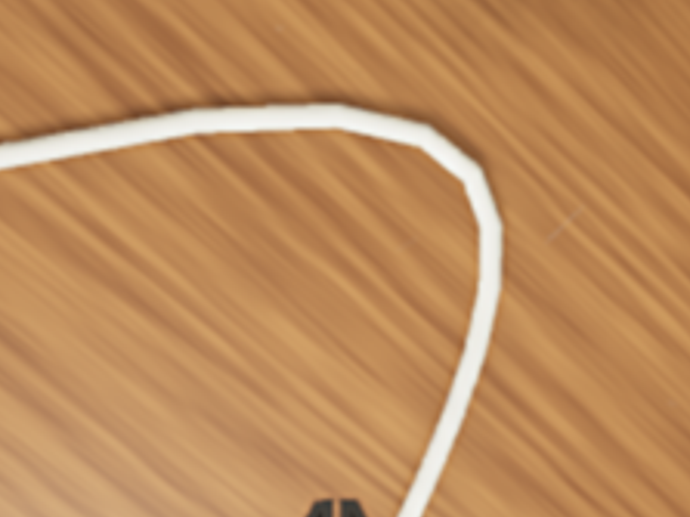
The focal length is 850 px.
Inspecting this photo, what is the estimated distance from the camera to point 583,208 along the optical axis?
25.2cm

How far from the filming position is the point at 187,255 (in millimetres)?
241

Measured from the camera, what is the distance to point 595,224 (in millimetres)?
253

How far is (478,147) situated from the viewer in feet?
0.811

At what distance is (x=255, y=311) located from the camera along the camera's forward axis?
0.245 m

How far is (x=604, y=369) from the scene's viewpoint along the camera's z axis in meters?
0.257

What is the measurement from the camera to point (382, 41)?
0.793ft

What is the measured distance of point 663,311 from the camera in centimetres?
25.7
